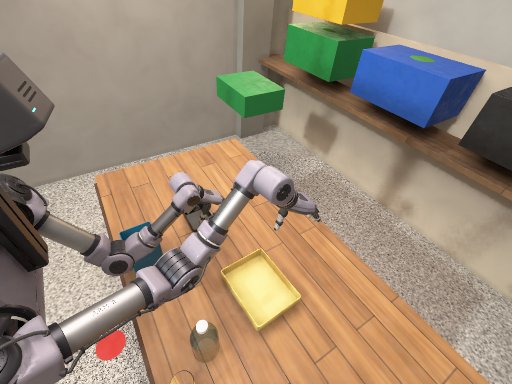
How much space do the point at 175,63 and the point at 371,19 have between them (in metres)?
1.78

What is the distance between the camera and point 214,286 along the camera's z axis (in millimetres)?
1032

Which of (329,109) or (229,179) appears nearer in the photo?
(229,179)

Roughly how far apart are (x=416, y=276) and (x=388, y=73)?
1551 mm

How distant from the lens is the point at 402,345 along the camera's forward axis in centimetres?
91.3

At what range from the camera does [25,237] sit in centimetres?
48.7

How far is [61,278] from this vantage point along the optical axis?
6.251 feet

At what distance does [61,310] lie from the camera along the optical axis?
5.715ft

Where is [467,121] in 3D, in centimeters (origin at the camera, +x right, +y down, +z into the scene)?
(148.1, -49.4, 184.0)

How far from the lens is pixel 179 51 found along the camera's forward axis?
255.2 cm

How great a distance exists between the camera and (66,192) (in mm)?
2552

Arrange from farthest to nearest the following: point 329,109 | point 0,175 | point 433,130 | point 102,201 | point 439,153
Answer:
1. point 329,109
2. point 433,130
3. point 439,153
4. point 102,201
5. point 0,175

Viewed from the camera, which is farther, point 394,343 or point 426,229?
point 426,229

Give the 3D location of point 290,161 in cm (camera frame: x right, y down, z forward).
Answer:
(41.5, -36.7, 316.1)

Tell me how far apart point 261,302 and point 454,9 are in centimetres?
231.2

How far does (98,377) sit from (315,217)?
63.73 inches

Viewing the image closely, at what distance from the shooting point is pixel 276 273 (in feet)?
3.54

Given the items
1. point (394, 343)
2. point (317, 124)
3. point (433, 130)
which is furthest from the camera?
point (317, 124)

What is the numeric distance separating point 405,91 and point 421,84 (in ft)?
0.33

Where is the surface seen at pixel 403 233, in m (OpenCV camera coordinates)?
(1.358, 0.382, 2.420)

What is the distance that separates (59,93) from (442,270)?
11.579 ft

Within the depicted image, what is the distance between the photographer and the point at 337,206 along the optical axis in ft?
8.64

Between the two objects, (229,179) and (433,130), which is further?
(433,130)
